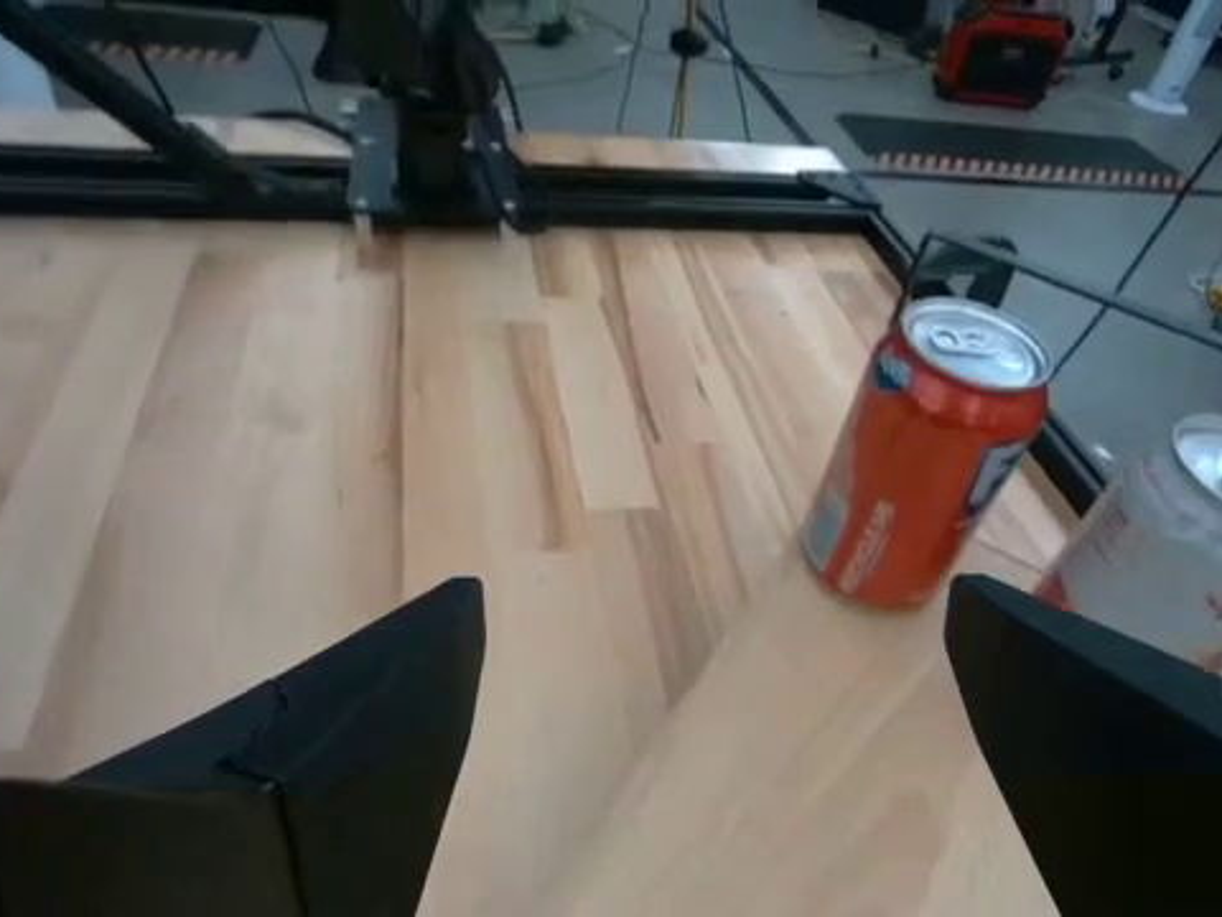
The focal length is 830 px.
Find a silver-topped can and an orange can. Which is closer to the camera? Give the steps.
Silver-topped can: at (1200, 556), depth ≈ 25.2 cm
Orange can: at (945, 419), depth ≈ 28.6 cm
Depths: 25.2 < 28.6
Closer to the camera: silver-topped can
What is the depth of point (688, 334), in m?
0.581
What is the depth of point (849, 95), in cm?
360.3
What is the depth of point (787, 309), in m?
0.624
